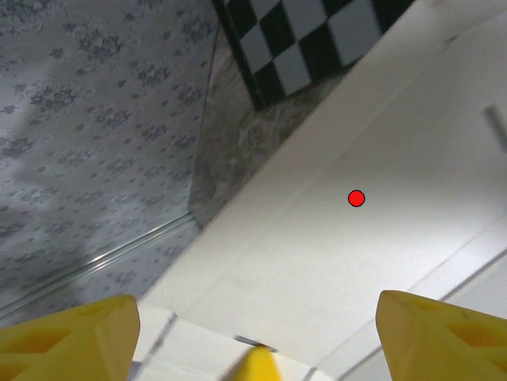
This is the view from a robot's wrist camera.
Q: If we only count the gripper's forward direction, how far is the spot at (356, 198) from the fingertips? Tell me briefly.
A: Roughly 7.5 centimetres.
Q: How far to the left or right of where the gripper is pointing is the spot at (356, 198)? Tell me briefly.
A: Roughly 5.3 centimetres right for the spot at (356, 198).
